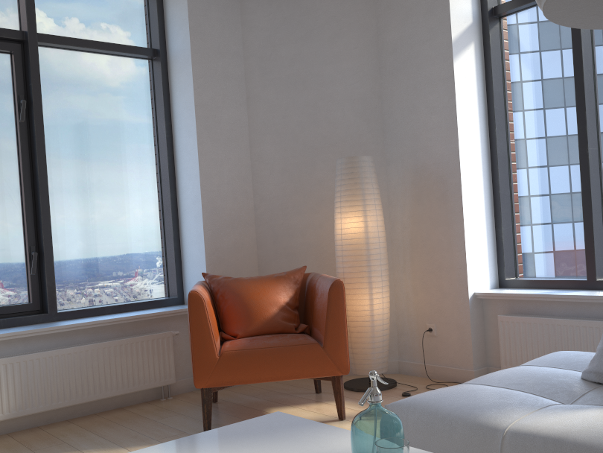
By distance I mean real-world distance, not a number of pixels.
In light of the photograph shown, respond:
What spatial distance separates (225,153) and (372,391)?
11.2 ft

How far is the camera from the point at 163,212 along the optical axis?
4.95 meters

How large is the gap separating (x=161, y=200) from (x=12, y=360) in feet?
5.37

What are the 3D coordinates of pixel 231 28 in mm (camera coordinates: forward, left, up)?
(4884, 512, 1451)

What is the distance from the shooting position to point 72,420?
4.05m

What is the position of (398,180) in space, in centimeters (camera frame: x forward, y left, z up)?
(474, -69, 33)

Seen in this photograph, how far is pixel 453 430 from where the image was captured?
7.14 feet

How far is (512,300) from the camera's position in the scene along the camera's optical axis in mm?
4245

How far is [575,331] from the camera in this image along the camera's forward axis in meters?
3.82

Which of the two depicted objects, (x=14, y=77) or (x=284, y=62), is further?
(x=284, y=62)

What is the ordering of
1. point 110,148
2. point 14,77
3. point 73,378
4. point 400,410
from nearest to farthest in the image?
point 400,410 < point 73,378 < point 14,77 < point 110,148

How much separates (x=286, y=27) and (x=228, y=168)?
1127mm

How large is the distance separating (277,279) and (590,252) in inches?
75.2

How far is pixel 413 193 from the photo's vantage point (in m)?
4.64

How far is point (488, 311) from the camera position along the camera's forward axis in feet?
14.4

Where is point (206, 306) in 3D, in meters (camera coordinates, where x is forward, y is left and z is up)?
(3.58, 0.52, -0.44)

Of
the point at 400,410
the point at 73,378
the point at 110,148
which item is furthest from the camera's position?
the point at 110,148

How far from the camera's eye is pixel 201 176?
15.2 feet

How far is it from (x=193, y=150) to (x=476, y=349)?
2.36 meters

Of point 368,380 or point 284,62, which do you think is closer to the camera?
point 368,380

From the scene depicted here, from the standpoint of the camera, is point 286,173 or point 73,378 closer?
point 73,378

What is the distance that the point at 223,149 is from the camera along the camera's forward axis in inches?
188

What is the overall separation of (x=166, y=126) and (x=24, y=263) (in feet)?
4.61
